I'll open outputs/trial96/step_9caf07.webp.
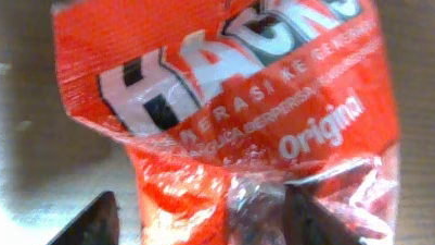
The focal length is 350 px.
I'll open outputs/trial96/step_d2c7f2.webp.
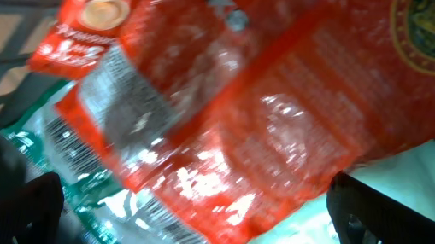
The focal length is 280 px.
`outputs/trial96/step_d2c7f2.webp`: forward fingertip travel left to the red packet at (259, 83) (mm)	10
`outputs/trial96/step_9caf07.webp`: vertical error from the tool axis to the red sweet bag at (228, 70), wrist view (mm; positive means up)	+40
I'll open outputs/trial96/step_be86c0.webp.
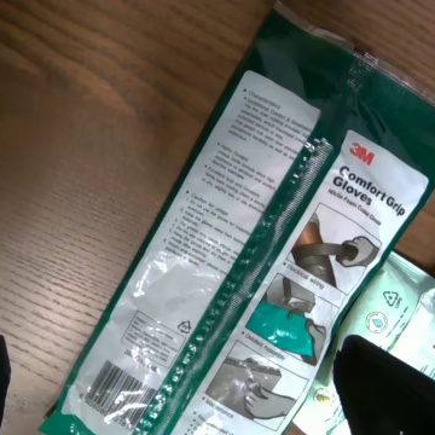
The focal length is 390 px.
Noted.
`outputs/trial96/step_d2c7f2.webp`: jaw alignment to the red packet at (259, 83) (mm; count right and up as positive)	+22, +35
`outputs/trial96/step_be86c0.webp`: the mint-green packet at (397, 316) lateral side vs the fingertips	right
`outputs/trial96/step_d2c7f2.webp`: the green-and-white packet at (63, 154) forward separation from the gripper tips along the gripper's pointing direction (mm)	56
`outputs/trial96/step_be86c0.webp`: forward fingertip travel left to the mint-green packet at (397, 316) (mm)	114
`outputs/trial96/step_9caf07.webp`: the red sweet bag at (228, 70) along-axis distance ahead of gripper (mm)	7
